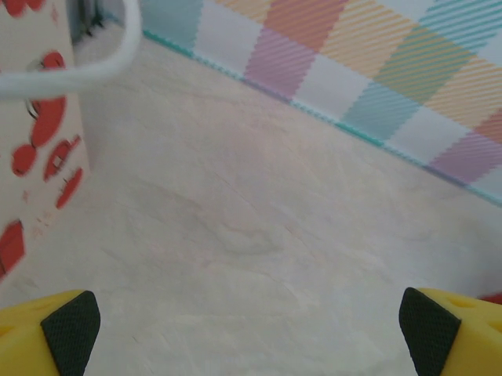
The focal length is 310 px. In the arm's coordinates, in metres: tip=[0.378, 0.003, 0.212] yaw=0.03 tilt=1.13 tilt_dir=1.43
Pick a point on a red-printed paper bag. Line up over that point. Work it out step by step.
Red-printed paper bag: at (35, 157)
Where the gripper would land: (165, 374)
Gap right in the picture ≈ -0.111 m
Gap up in the picture ≈ 0.106 m
Picture right, in the arm's axes = (cos(yaw), sin(yaw)) = (cos(0.03), sin(0.03)) = (1.000, 0.030)
Picture up, in the arm's axes = (-sin(yaw), cos(yaw)) = (-0.030, 1.000)
Move = gap right * picture right + gap up * picture up = -0.111 * (1.000, 0.030) + 0.106 * (-0.030, 1.000) = (-0.114, 0.103) m
Goal = tip + move = (0.378, 0.003) + (-0.114, 0.103) = (0.264, 0.106) m
Length of the move = sqrt((-0.114)^2 + 0.103^2) = 0.154 m
Lined up already (within 0.02 m)? 0.154 >= 0.02, so no
